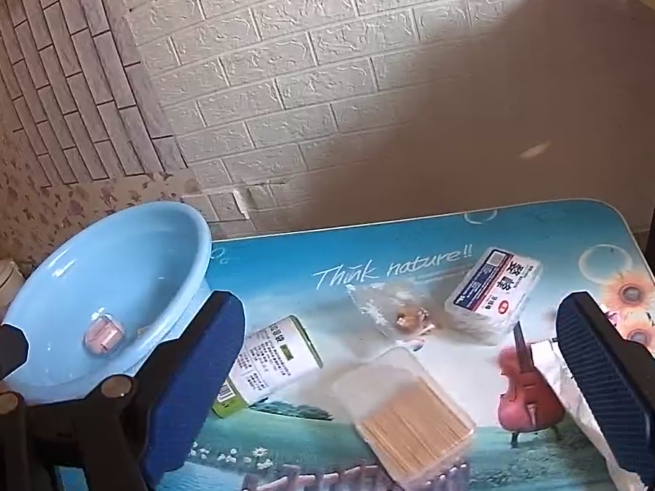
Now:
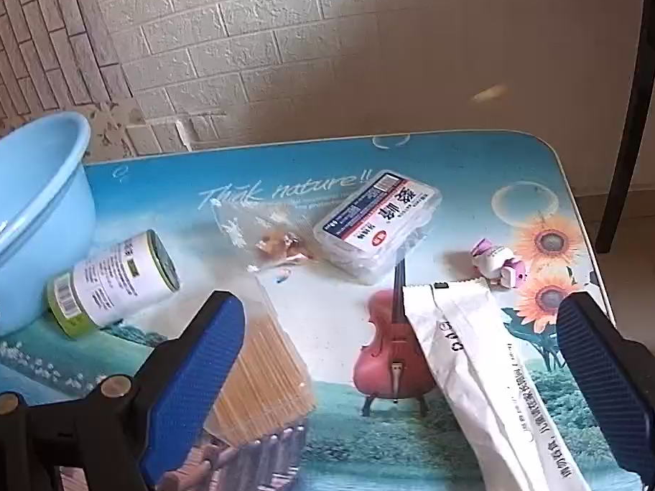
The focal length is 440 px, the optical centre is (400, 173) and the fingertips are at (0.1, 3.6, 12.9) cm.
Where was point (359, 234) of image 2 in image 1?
[486, 305]
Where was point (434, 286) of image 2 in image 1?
[552, 340]
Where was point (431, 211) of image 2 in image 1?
[536, 279]
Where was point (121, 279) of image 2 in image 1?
[276, 363]
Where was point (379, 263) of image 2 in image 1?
[504, 327]
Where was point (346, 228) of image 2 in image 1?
[474, 301]
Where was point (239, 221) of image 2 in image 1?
[376, 302]
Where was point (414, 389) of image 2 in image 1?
[549, 421]
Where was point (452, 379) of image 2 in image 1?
[581, 409]
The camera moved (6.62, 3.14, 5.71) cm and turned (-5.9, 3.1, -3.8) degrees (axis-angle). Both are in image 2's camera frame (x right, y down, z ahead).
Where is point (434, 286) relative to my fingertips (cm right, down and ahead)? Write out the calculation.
In image 1: (552, 340)
Lens distortion: too large to triangulate
Depth ≈ 24.3 cm
Right of the camera ≈ 2.0 cm
Down from the camera ≈ 6.4 cm
From the fingertips = (right, down, depth) − fingertips = (2.0, 6.4, 24.3) − (0.1, 3.6, 12.9) = (1.9, 2.8, 11.4) cm
Between the fingers? no
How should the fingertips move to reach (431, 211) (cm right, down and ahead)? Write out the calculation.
In image 1: (536, 279)
Lens distortion: too large to triangulate
Depth ≈ 29.0 cm
Right of the camera = (x − centre x) × depth / focal length = (431 − 400) × 29.0 / 440 = 2.0 cm
Down from the camera = (y − centre y) × depth / focal length = (211 − 173) × 29.0 / 440 = 2.5 cm
From the fingertips = (right, down, depth) − fingertips = (2.0, 2.5, 29.0) − (0.1, 3.6, 12.9) = (1.9, -1.1, 16.1) cm
Between the fingers? no
